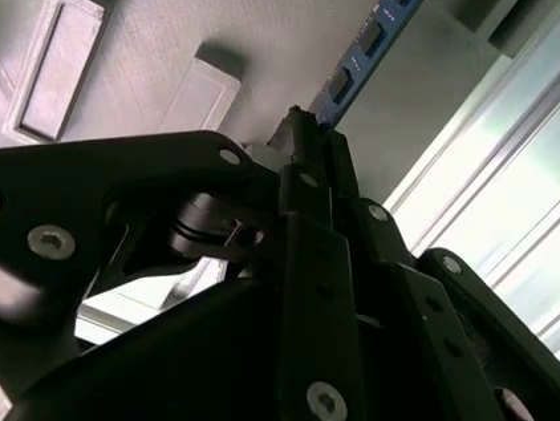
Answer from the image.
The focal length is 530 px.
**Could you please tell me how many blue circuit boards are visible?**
Just one.

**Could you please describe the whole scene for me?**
A black mechanical gripper fills much of the view, with its tips at a narrow blue circuit board with dark chips. Behind it is a grey surface with raised, pale rectangular shapes. Bright white, ridged parts appear on the right side.

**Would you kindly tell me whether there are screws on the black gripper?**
Yes, several silver screws can be seen on it.

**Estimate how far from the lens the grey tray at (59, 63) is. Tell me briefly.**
Depth: 0.167 meters.

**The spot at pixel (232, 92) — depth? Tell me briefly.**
Maybe 0.170 meters.

